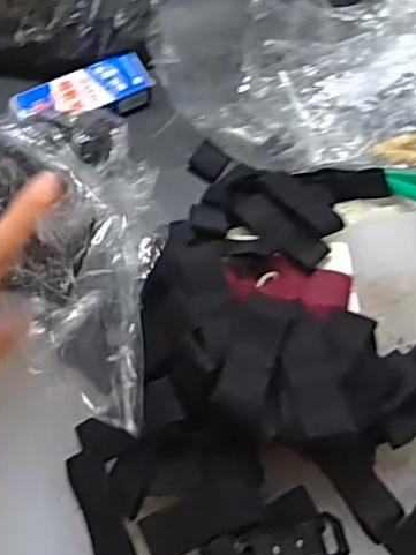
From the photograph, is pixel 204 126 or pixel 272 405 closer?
pixel 272 405

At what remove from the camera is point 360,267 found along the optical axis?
452 mm

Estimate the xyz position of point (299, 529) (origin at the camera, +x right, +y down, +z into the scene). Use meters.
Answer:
(0.048, 0.135, 0.374)

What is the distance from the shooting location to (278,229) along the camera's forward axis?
17.21 inches

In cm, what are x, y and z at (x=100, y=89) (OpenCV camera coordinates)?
(-8.4, -14.8, 49.3)

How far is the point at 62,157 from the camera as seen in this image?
0.379m

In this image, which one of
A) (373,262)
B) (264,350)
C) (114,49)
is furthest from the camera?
(114,49)

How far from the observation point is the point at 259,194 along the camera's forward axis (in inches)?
17.91

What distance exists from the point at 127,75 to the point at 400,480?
0.338 metres

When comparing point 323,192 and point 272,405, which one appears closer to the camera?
point 272,405

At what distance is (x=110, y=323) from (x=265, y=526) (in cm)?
13.8

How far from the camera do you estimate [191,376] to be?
1.153 ft

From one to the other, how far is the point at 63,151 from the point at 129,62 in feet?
0.509

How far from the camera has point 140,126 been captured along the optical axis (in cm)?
52.1

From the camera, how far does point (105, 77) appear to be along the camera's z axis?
49.7 centimetres

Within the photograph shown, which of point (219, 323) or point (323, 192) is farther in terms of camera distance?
point (323, 192)

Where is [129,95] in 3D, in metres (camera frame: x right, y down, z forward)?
(-0.062, -0.144, 0.500)

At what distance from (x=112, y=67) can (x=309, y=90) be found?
6.26 inches

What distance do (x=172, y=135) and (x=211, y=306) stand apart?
0.693 feet

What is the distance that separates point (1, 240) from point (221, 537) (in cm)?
19.8

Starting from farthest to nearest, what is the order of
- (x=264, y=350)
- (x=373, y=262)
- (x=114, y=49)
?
(x=114, y=49), (x=373, y=262), (x=264, y=350)

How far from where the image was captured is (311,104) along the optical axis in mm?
521

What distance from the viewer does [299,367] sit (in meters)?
0.355
